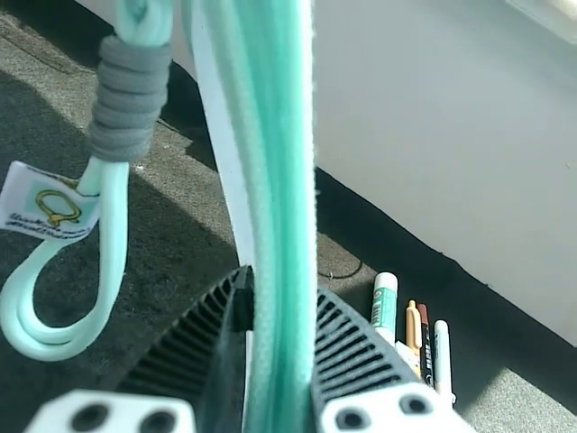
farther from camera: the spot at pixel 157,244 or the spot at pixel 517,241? The spot at pixel 517,241.
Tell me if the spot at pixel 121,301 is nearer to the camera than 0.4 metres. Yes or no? Yes.
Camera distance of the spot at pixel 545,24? 0.365 metres.
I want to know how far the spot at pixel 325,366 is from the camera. 0.090 metres.
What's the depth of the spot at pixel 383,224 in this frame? 0.467 metres.
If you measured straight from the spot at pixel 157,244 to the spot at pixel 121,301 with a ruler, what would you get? 0.057 metres.
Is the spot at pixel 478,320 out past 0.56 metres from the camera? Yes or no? No.
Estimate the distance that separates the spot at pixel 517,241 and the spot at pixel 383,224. 0.145 metres.
